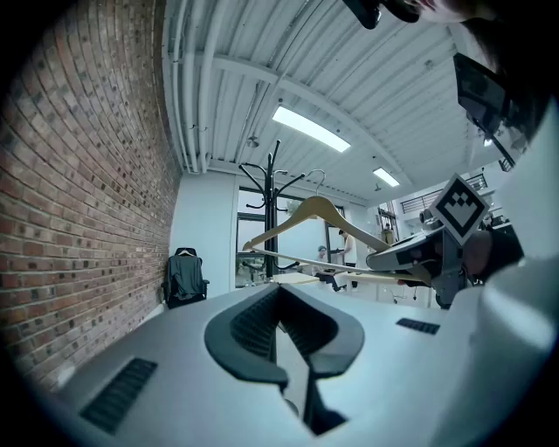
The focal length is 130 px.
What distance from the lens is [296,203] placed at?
3.550m

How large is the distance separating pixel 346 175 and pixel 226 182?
2.864m

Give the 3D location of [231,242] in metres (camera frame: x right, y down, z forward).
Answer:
(-0.870, 0.382, 2.328)

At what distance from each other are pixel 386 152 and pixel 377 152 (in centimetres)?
27.6

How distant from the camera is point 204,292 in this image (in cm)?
170.5

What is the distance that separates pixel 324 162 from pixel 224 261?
2.821 metres

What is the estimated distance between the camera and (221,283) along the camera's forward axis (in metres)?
2.090

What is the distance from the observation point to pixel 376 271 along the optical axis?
0.568ft

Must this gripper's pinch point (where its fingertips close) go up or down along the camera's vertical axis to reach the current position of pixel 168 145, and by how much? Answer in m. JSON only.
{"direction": "up", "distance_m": 1.017}

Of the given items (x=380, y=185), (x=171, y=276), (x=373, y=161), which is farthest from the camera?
(x=380, y=185)

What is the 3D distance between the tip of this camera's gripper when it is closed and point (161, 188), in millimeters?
1982

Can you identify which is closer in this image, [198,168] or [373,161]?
[198,168]

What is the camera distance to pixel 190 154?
63.80 inches

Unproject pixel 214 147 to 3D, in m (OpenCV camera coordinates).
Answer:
(-1.175, -1.339, 2.072)

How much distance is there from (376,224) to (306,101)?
4.304 meters

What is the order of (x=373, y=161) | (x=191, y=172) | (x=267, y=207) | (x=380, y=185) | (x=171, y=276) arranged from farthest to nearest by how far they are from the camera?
(x=380, y=185) → (x=373, y=161) → (x=191, y=172) → (x=171, y=276) → (x=267, y=207)

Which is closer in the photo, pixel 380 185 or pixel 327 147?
pixel 327 147

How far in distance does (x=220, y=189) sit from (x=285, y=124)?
5.613 ft

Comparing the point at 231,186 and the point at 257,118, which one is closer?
the point at 257,118

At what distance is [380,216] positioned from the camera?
388.2cm

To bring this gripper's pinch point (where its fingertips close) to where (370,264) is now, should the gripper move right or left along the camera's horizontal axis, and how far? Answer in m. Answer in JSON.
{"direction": "right", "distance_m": 0.138}

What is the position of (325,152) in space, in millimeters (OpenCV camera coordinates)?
(893, -1344, 2307)

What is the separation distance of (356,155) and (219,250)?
323.3cm

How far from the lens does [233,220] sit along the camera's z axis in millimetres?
2434

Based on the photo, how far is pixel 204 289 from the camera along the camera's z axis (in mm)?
1693

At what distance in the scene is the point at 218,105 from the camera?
128.0cm

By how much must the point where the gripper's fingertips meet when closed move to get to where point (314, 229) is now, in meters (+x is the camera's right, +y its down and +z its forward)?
(0.978, 0.164, 3.549)
